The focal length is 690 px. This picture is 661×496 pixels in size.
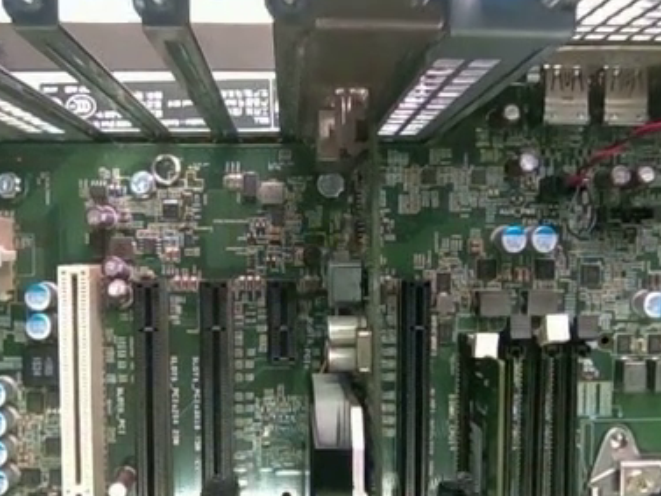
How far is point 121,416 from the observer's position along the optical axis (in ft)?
0.694

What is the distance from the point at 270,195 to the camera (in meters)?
0.216

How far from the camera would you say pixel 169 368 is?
213 mm

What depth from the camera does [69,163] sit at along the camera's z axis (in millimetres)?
213

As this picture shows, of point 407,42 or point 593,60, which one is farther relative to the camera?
point 593,60

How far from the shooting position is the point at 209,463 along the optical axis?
214 mm

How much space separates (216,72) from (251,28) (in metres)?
0.029

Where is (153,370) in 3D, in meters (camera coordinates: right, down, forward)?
(-0.055, 0.038, 0.212)

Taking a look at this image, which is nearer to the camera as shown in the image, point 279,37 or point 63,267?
point 279,37

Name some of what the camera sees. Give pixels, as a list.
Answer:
- gpu [337, 418]

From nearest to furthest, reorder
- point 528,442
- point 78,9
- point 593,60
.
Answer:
point 78,9 → point 593,60 → point 528,442

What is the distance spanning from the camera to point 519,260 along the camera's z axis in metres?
0.221

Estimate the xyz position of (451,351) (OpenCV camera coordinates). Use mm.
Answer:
(38, 33, 219)

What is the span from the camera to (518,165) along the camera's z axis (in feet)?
0.712

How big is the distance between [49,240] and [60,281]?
0.66 inches

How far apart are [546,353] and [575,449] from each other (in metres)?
0.037

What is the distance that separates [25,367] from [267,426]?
77 mm

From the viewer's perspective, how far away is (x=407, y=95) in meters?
0.153
